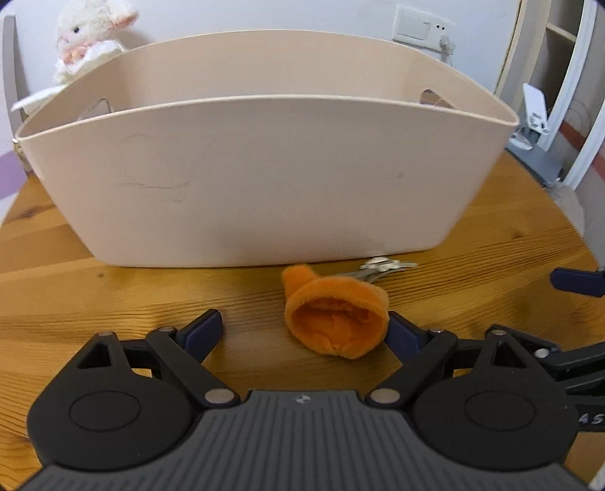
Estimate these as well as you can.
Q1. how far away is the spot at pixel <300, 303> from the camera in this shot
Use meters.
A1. Around 0.134 meters.

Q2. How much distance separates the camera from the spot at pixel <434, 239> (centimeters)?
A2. Around 18.2 centimeters.

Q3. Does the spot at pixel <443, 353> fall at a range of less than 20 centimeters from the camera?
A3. yep

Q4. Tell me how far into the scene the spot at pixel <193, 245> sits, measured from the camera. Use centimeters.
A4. 14.6 centimeters.

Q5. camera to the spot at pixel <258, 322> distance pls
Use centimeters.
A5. Somewhere near 16.3 centimeters.

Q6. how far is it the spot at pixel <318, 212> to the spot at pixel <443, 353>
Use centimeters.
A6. That's roughly 8.6 centimeters.

